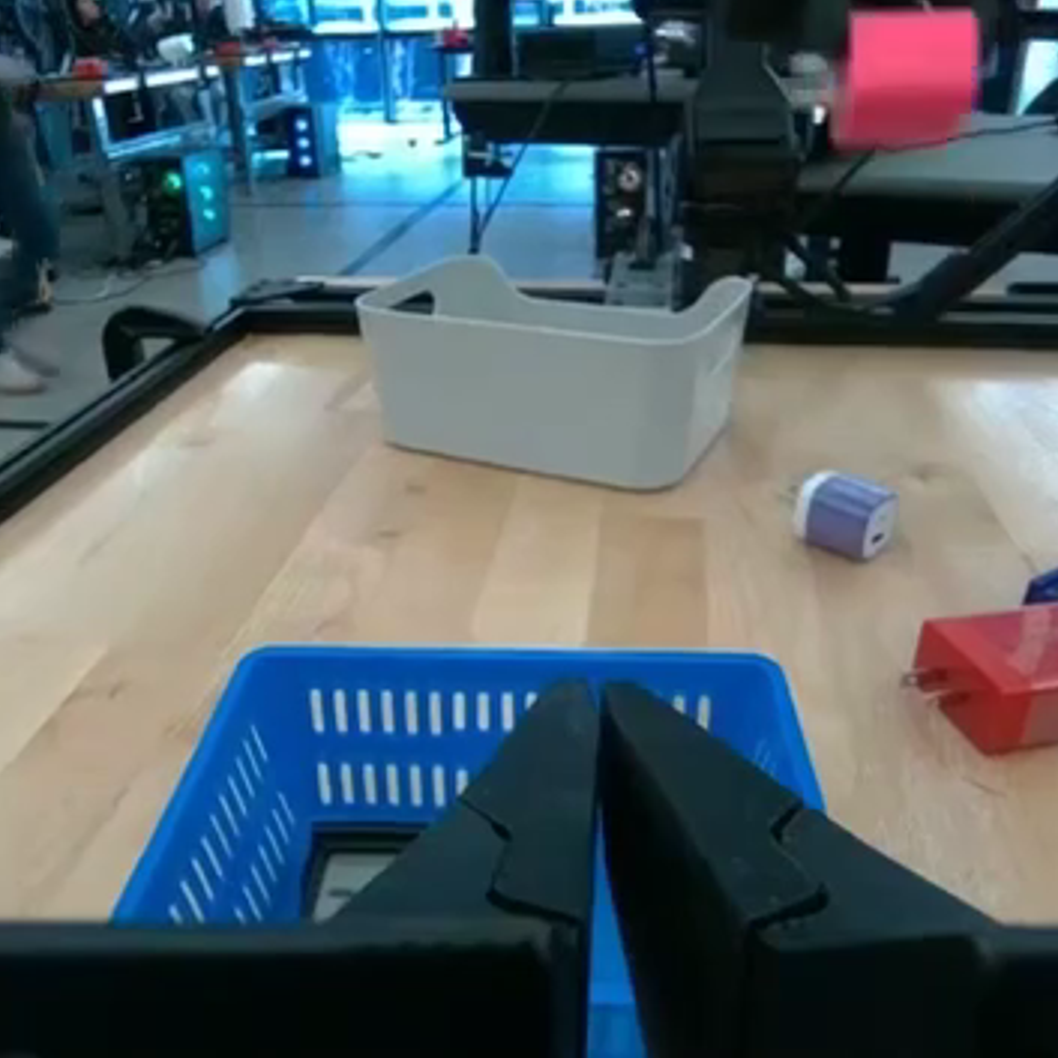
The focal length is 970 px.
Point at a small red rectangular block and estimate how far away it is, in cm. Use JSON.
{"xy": [1041, 681], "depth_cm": 31.2}
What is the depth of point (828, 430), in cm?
57.0
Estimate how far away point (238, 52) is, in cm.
447.4
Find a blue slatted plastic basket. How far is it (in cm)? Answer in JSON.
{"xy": [355, 729], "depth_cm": 28.6}
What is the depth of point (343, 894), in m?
0.260
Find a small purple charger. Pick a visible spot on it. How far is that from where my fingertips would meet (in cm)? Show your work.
Where the fingertips would meet: pixel (589, 713), depth ~ 11.0 cm
Small purple charger: pixel (846, 505), depth ~ 42.7 cm
Forward = object depth - fingertip depth = 42.7 - 11.0 = 31.7 cm
Right of the fingertips ~ 14.3 cm
Down from the fingertips ~ -3.6 cm
Distance = sqrt(forward**2 + right**2 + down**2) = sqrt(31.7**2 + 14.3**2 + (-3.6)**2) = 35.0 cm
